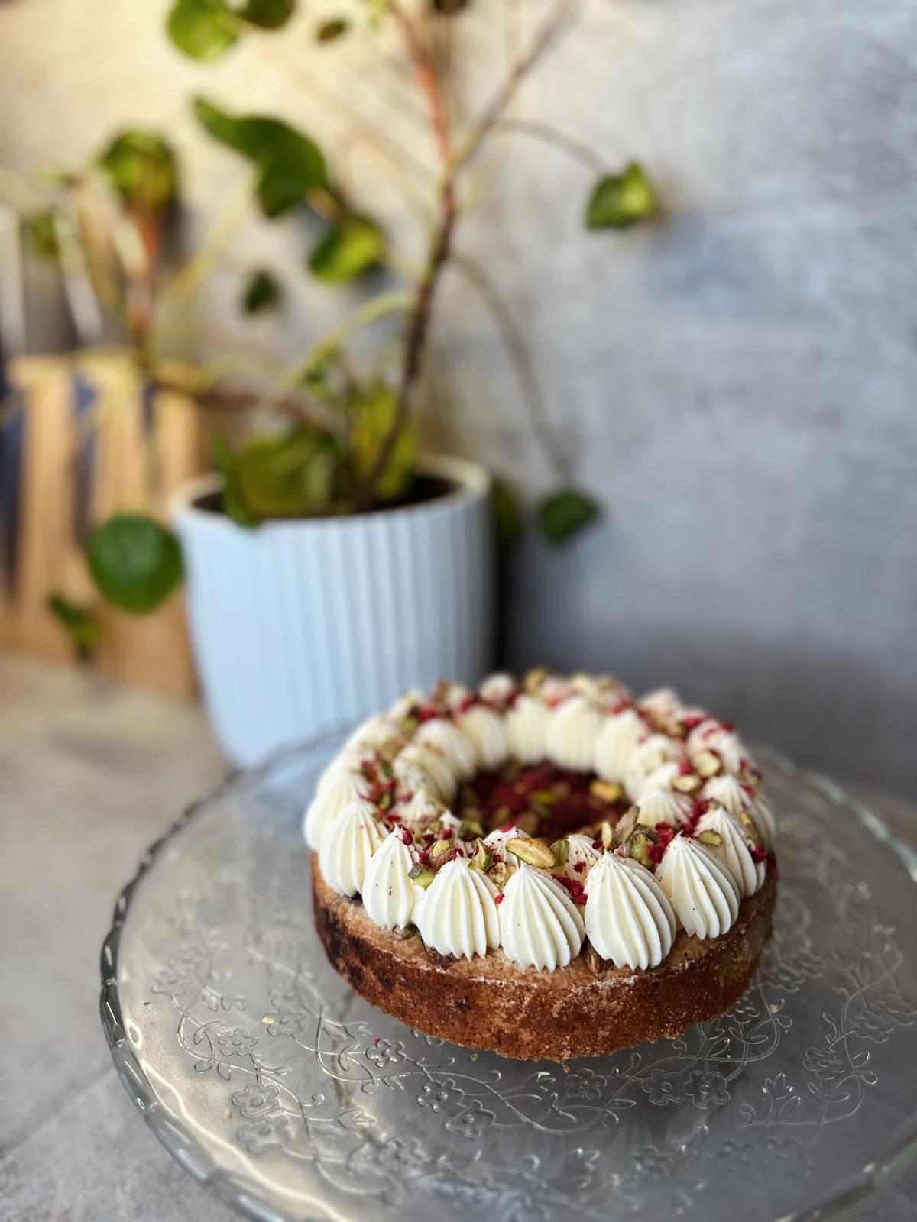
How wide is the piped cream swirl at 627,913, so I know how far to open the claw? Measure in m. About 0.031 m.
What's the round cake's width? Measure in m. About 0.172 m.
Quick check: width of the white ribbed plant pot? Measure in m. About 0.161 m.
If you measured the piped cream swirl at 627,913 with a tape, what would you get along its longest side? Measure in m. About 0.043 m.
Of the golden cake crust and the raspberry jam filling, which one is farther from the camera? The raspberry jam filling.
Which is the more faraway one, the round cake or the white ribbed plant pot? The white ribbed plant pot.
